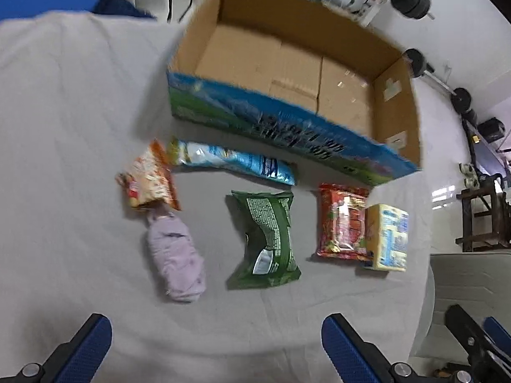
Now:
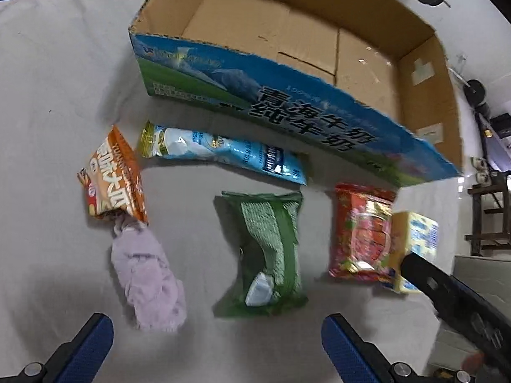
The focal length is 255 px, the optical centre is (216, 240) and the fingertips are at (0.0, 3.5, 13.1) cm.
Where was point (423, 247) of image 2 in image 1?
[395, 232]
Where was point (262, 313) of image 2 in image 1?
[266, 284]
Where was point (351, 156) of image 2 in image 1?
[330, 163]
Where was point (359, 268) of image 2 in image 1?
[340, 248]
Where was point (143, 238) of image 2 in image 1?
[175, 222]
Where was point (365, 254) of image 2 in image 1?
[345, 238]
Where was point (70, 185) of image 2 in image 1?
[107, 185]
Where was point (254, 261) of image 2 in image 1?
[257, 244]
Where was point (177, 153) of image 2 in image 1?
[197, 161]
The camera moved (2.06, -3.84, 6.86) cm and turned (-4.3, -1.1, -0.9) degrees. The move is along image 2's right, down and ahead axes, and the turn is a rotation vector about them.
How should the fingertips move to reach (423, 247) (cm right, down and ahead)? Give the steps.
Match in image 1: (395, 232)
Lens distortion: too large to triangulate
Depth ≈ 22.9 cm
Right of the camera ≈ 24.8 cm
Down from the camera ≈ 0.9 cm
Offset = (right, down, depth) - fingertips = (24.8, 0.9, 22.9) - (0.0, 3.5, 13.1) = (24.8, -2.6, 9.8) cm
Is that point where the fingertips would close? no
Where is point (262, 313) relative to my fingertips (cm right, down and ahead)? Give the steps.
Match in image 1: (266, 284)
Lens distortion: small
Without the rotation = (266, 284) rotated by (4.3, 1.1, 0.9) degrees = (270, 265)
Shift in y = 265 - 313 = -48 px
Pixels from centre = 265 - 240 = 25 px
Depth = (focal length · move down - pixels from centre · move ahead) / shift = (255 · (-3.84) - 25 · 6.86) / (-48) = (-979.2 - 171.5) / (-48) = -1150.7 / (-48) = 24.0 cm
Right of the camera ≈ 4.6 cm
Down from the camera ≈ 7.2 cm
Offset = (right, down, depth) - fingertips = (4.6, 7.2, 24.0) - (0.0, 3.5, 13.1) = (4.6, 3.7, 10.9) cm
Is that point where the fingertips would close? no
